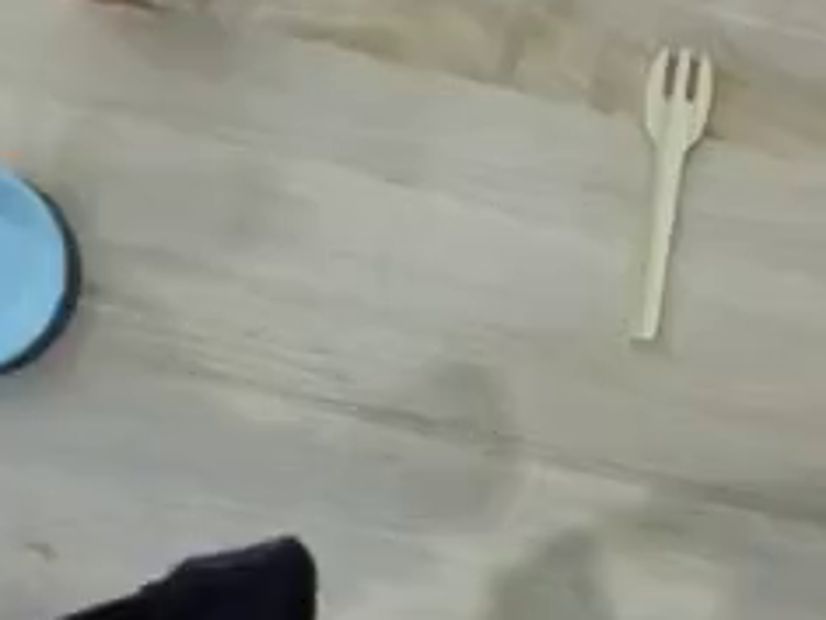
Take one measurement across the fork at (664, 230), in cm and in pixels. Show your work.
Real size ≈ 11.5 cm
Endpoints: (654, 342), (683, 46)
Size in pixels = sqrt((683 - 654)^2 + (342 - 46)^2) = 297 px
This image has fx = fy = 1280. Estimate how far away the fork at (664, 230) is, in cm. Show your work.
Depth = focal length * real size / size in pixels = 1280 * 11.5 / 297 = 49.6 cm
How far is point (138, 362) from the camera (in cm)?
48.4
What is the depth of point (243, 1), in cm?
48.9
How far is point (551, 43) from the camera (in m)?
0.493
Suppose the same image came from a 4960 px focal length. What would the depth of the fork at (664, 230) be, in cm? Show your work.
Depth = focal length * real size / size in pixels = 4960 * 11.5 / 297 = 192.1 cm
